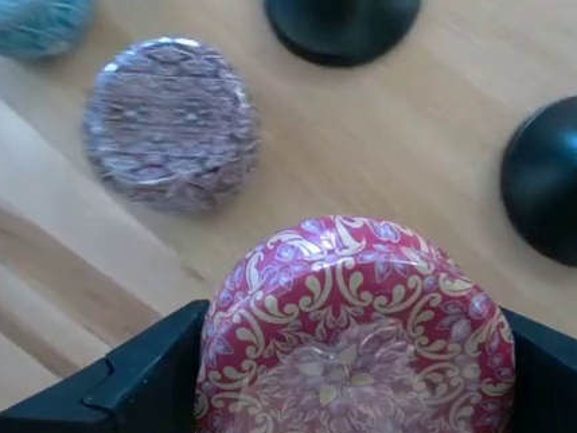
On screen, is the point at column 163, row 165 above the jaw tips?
yep
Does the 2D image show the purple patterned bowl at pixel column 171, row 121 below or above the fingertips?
above
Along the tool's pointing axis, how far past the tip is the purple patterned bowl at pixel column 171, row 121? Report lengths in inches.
2.3 in
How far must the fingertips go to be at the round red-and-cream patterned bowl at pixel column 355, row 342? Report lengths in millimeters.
28 mm
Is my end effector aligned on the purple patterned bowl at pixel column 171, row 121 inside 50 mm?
nope
